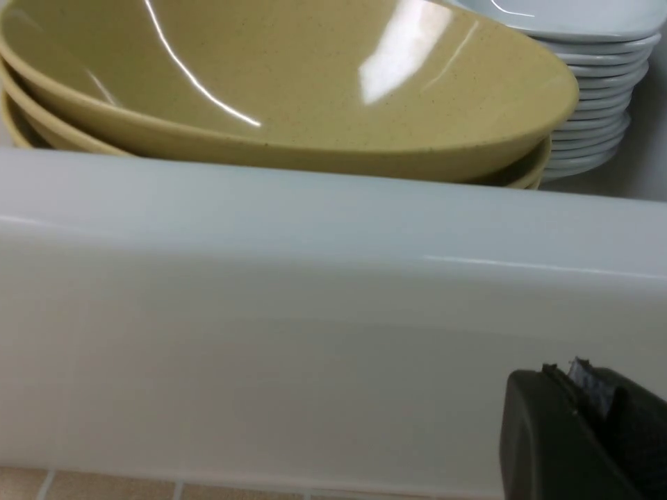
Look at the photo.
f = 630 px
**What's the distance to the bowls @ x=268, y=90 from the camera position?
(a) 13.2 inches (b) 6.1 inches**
(a) 13.2 inches

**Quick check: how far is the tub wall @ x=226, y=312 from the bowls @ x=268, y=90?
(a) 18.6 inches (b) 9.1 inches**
(b) 9.1 inches

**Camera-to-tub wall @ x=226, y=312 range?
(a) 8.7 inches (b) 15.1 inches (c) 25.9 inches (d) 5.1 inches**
(d) 5.1 inches

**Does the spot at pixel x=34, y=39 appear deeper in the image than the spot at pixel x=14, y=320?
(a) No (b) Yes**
(b) Yes

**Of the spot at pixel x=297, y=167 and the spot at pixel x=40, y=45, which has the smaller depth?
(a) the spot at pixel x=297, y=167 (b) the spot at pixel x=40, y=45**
(a) the spot at pixel x=297, y=167

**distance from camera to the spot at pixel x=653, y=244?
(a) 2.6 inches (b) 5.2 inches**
(b) 5.2 inches

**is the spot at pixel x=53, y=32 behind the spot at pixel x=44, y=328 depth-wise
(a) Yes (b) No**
(a) Yes

